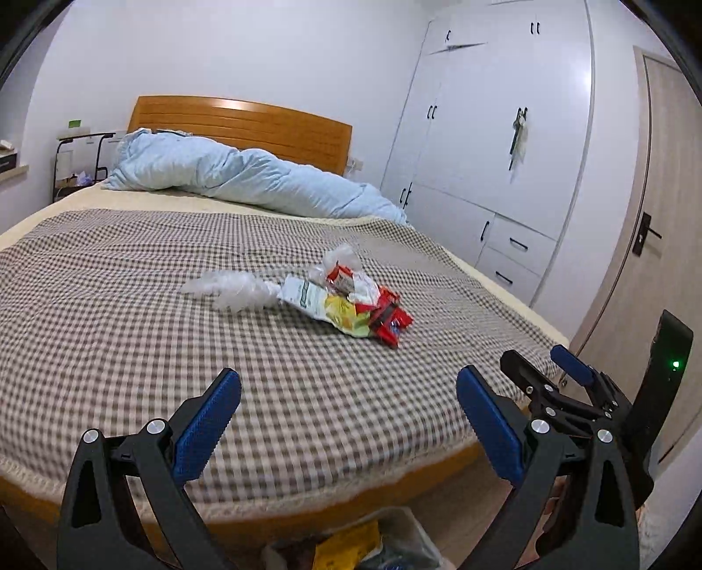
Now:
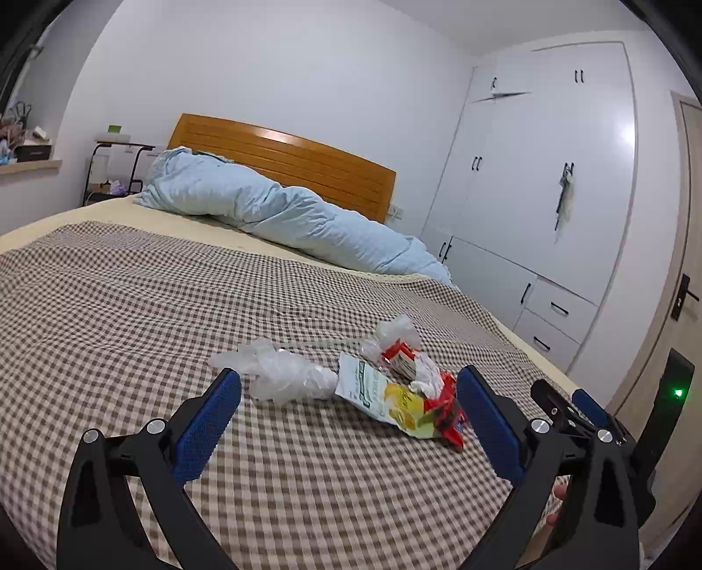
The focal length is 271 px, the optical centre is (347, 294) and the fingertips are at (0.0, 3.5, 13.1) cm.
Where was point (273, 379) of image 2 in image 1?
[228, 289]
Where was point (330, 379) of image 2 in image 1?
[274, 288]
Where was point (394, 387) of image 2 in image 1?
[333, 298]
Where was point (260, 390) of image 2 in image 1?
[220, 301]
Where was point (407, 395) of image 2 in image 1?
[345, 304]
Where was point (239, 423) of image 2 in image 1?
[204, 326]
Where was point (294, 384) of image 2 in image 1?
[244, 291]
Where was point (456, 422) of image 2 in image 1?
[391, 326]
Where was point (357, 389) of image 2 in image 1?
[298, 297]
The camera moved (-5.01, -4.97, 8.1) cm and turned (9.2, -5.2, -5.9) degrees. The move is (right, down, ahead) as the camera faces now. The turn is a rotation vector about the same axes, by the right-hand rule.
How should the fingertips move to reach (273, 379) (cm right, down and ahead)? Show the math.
In image 1: (228, 289)
Lens distortion: too large to triangulate
Depth by eye ≈ 25.3 cm
Right of the camera ≈ -7.3 cm
Down from the camera ≈ 8.4 cm
From the fingertips = (right, down, depth) − fingertips = (-7.3, 8.4, 25.3) − (0.0, 3.5, 13.1) = (-7.3, 4.9, 12.2) cm
Between the fingers? no
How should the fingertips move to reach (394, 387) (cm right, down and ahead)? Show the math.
In image 1: (333, 298)
Lens distortion: too large to triangulate
Depth by eye ≈ 34.8 cm
Right of the camera ≈ 6.4 cm
Down from the camera ≈ 12.5 cm
From the fingertips = (right, down, depth) − fingertips = (6.4, 12.5, 34.8) − (0.0, 3.5, 13.1) = (6.4, 9.0, 21.7) cm
Between the fingers? no
